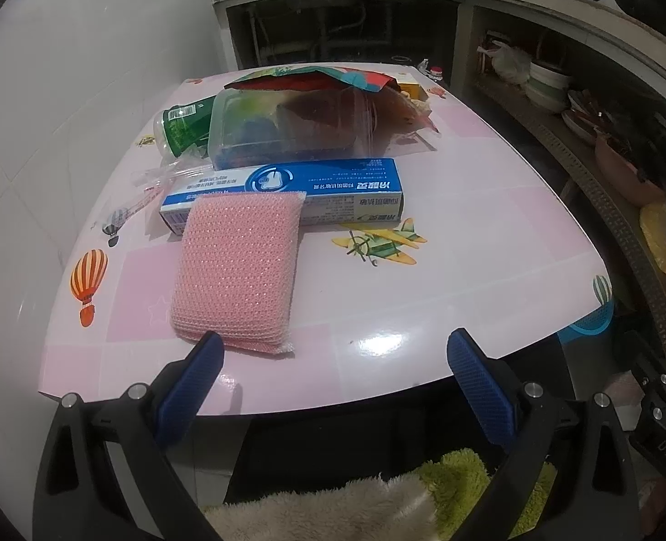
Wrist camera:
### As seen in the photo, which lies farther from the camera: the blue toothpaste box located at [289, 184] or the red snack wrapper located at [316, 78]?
The blue toothpaste box.

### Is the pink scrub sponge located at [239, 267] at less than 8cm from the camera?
No.

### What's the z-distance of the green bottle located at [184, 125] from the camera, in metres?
0.255m.

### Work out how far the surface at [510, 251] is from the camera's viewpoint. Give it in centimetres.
19.6cm.

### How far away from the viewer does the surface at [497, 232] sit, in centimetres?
20.8cm.

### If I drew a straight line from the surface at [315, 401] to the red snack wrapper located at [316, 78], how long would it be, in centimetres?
21.1cm.

